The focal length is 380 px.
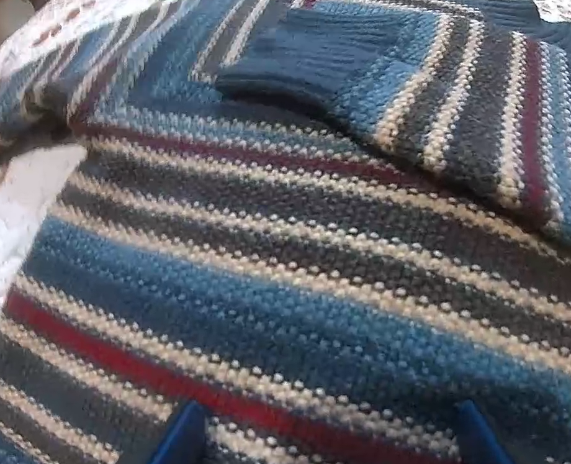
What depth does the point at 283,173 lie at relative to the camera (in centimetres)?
15.2

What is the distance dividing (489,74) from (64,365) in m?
0.230

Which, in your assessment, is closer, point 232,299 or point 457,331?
point 457,331

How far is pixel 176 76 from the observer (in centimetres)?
19.4

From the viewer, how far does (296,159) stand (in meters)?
0.154

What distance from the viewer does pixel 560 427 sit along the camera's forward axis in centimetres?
8.0

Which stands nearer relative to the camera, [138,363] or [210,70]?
[138,363]

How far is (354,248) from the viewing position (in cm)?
12.8

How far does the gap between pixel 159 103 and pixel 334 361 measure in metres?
0.159

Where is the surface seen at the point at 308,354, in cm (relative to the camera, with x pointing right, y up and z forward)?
(0.7, -3.8, 11.3)

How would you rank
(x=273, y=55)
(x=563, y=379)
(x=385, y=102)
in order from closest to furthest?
(x=563, y=379) < (x=385, y=102) < (x=273, y=55)

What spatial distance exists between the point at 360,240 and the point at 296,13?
155mm

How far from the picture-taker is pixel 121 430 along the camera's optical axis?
0.377 ft

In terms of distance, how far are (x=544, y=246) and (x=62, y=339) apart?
195 mm

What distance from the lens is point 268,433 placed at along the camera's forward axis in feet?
0.339

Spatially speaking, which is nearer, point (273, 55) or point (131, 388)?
point (131, 388)

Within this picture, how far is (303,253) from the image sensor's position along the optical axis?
132 millimetres

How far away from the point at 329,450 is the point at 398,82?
0.149 metres

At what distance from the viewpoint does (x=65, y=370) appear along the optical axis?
0.132 meters

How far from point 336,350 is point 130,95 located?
0.178 m

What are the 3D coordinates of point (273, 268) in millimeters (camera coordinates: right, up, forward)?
(-4, -12, 131)

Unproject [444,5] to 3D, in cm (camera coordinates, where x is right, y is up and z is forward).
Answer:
(9.4, 15.3, 20.0)

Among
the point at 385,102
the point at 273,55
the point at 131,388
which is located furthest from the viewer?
the point at 273,55
